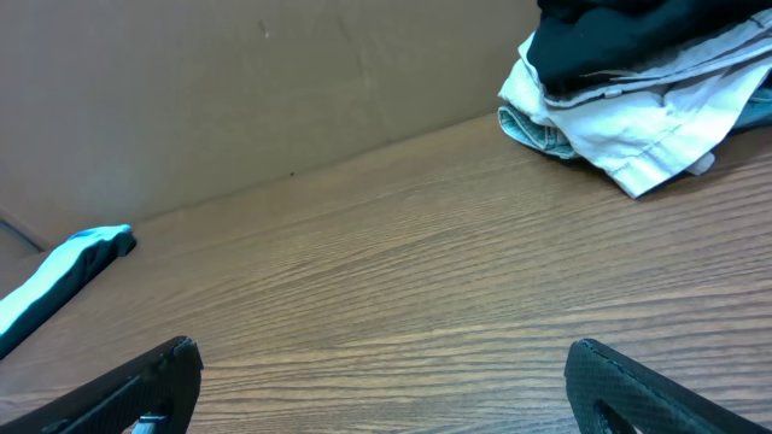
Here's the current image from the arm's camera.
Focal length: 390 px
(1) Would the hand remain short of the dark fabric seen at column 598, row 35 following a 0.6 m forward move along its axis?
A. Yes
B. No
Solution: B
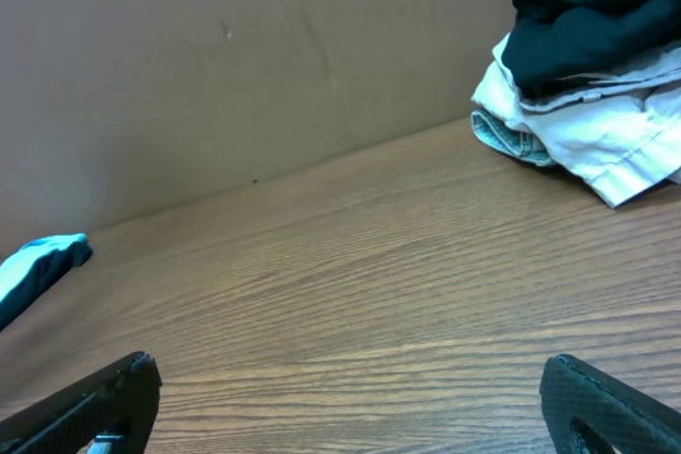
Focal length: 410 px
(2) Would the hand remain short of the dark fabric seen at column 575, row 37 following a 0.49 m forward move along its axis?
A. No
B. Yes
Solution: A
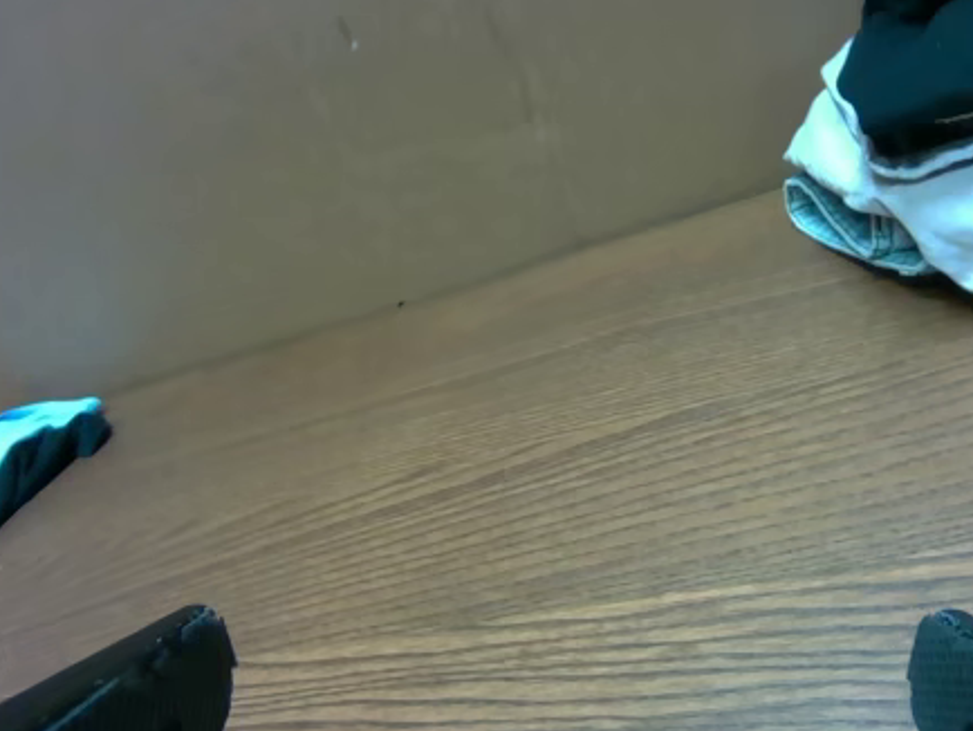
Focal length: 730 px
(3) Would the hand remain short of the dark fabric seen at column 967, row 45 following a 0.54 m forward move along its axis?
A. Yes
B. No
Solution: B
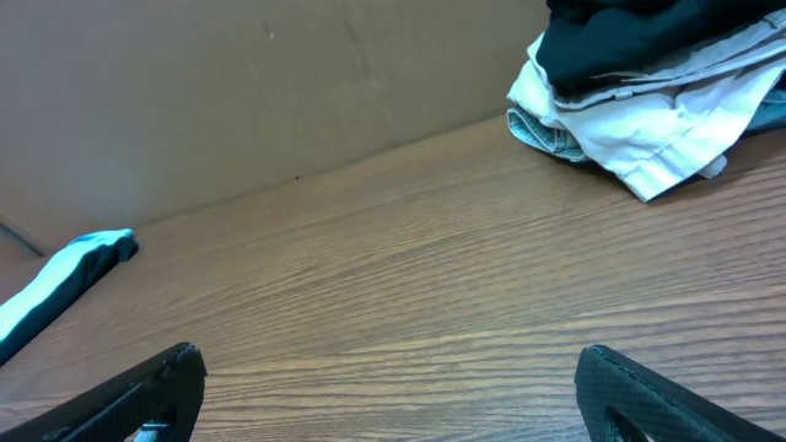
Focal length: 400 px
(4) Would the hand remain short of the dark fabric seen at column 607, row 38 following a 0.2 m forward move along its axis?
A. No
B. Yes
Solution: B
